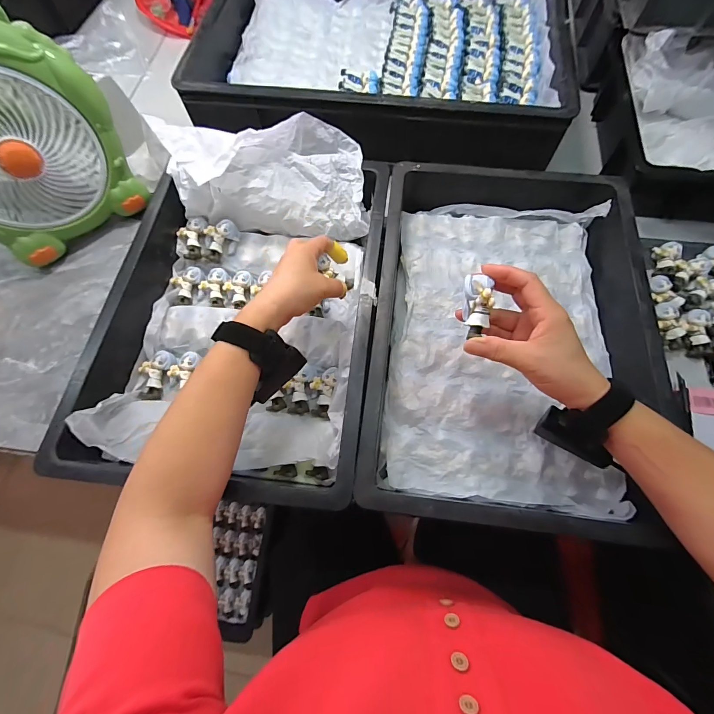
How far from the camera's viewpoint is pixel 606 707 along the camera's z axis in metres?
0.203

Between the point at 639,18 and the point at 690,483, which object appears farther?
the point at 639,18

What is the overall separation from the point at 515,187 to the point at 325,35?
48.9 centimetres

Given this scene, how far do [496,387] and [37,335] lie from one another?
0.655m

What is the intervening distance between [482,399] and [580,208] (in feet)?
1.080

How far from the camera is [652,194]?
52.0 centimetres

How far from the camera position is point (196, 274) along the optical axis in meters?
0.499

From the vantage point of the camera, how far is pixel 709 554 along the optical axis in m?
0.258

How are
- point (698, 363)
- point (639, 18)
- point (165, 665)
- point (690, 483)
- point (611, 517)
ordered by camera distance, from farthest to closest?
point (639, 18) → point (698, 363) → point (611, 517) → point (690, 483) → point (165, 665)

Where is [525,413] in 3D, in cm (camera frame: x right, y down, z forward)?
(19.9, 6.6, 39.7)

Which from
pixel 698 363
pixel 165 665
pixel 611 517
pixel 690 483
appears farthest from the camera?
pixel 698 363

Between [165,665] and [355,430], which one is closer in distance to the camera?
[165,665]

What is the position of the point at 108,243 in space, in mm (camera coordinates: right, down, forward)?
(-411, -189, 582)

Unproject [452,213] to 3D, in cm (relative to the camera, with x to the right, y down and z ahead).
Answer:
(14.5, -21.7, 51.6)

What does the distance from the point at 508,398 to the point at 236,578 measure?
0.868m

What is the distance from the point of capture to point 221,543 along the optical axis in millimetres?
917

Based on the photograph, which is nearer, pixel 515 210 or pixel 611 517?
pixel 611 517

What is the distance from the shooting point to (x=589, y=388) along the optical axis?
29.0cm

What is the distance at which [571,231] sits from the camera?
487mm

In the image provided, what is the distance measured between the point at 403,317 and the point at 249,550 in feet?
2.647

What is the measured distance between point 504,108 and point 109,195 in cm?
60.3

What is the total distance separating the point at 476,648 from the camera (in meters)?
0.238

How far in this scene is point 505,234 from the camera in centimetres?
50.3
